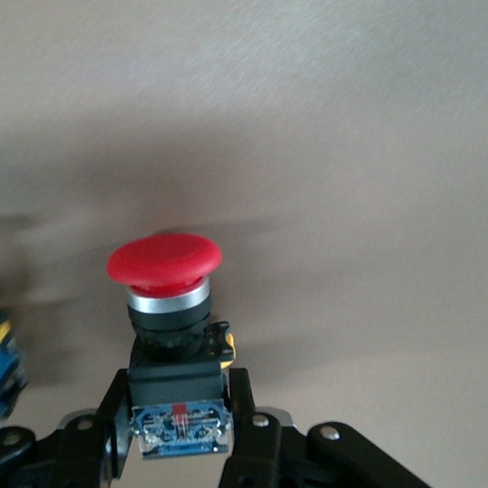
Prompt: Guess the length of the red button.
Response: 3.8cm

